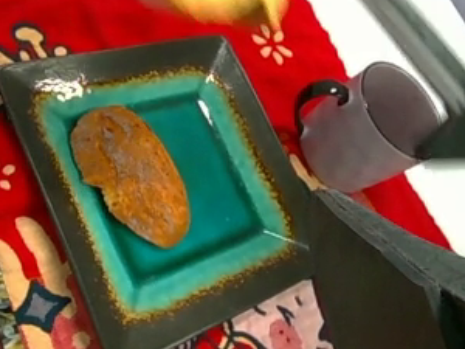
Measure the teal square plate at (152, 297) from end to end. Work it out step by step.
Physical size: about 20.3 cm
Edges: (117, 50), (225, 319)
Size in pixels = sqrt((225 - 117)^2 + (319 - 50)^2) = 290 px
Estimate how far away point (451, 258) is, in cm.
9.5
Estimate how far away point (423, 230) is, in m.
0.554
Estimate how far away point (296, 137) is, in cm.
52.7
